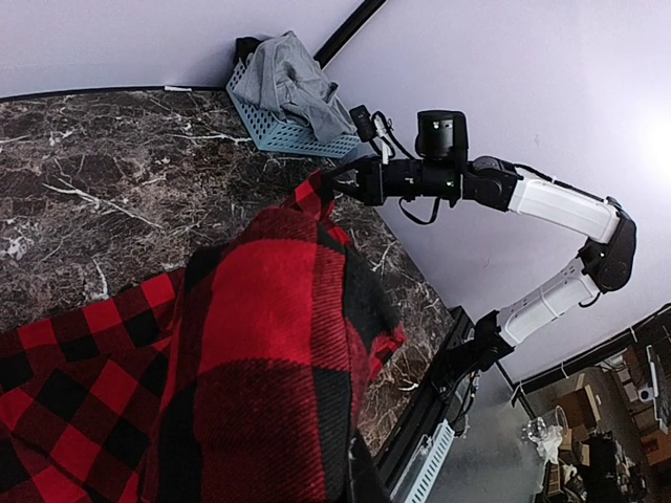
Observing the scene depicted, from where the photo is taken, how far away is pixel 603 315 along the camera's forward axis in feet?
2.194

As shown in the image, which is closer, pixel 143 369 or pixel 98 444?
pixel 98 444

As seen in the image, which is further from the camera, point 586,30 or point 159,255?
point 586,30

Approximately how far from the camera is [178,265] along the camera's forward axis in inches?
16.58

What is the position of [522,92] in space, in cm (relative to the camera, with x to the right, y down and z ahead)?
(42.1, -34.4, 64.2)

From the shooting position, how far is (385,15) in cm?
74.5

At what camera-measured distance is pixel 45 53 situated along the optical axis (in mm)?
353

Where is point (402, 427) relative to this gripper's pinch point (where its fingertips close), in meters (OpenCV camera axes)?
(0.117, 0.222, 0.425)

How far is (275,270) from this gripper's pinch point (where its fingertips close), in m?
0.052

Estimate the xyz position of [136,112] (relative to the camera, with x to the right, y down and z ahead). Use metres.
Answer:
(-0.308, -0.228, 0.499)

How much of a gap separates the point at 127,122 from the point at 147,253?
238 millimetres

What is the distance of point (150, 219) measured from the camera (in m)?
0.425

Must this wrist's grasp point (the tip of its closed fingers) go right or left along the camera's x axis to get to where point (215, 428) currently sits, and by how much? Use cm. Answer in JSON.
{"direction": "left", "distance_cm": 2.9}

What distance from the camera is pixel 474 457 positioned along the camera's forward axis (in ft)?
1.924

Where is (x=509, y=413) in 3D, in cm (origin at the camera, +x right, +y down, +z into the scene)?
(45.4, 39.9, 75.6)

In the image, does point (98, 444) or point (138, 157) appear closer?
point (98, 444)

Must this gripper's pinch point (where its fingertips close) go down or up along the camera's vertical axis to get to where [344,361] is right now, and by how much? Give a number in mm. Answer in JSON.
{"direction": "up", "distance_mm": 27}

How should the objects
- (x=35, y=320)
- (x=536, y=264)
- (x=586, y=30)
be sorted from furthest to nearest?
(x=536, y=264)
(x=586, y=30)
(x=35, y=320)

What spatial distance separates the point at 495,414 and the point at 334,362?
81.1cm

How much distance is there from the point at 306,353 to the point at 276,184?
580mm

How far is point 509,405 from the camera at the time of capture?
776 millimetres

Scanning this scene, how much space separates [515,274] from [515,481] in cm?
49.4

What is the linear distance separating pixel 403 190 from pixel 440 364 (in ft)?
1.179

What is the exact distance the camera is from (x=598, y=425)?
293.8cm

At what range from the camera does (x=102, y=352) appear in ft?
0.968

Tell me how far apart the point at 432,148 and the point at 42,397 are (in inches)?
20.94

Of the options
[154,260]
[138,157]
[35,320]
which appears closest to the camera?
[35,320]
